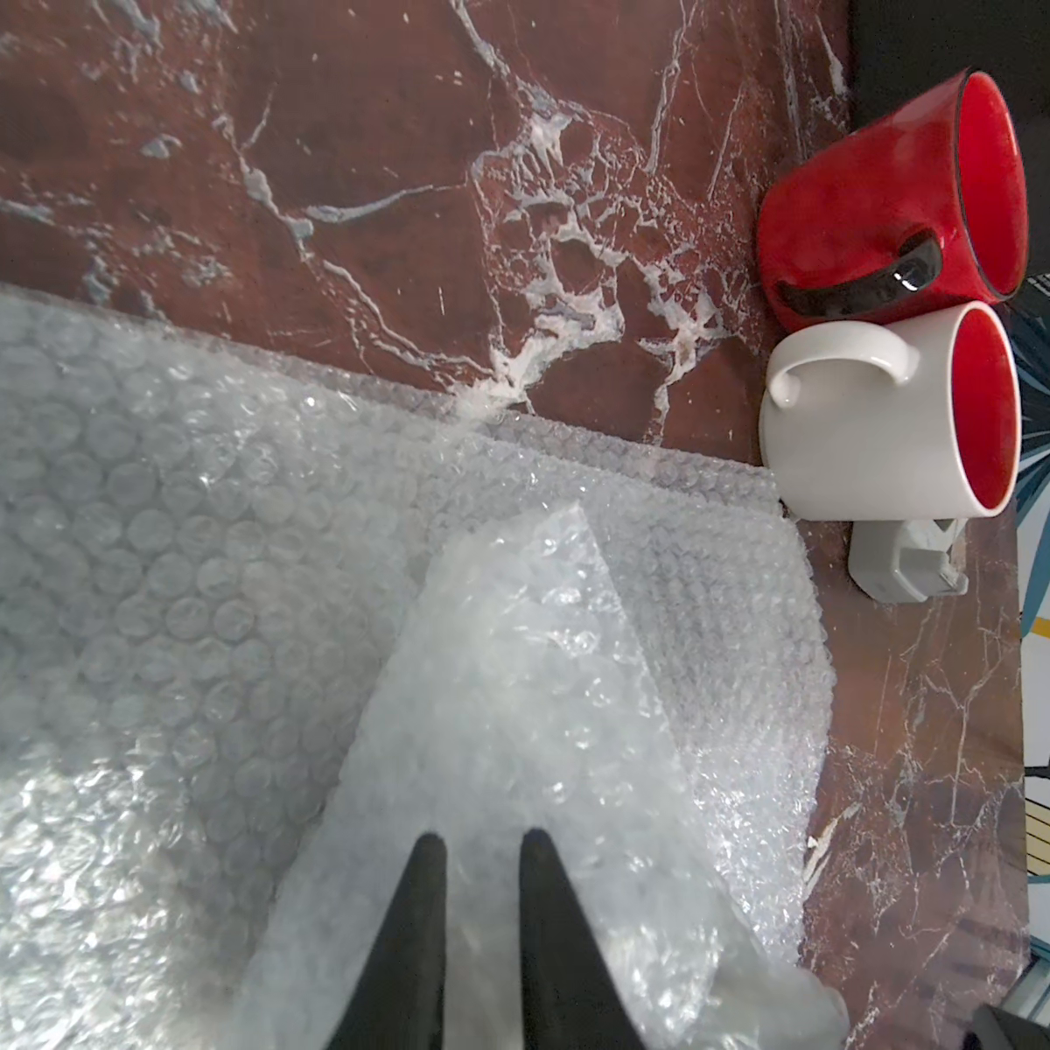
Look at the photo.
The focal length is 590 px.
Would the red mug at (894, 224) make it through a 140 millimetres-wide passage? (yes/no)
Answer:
Yes
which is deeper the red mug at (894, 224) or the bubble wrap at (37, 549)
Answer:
red mug
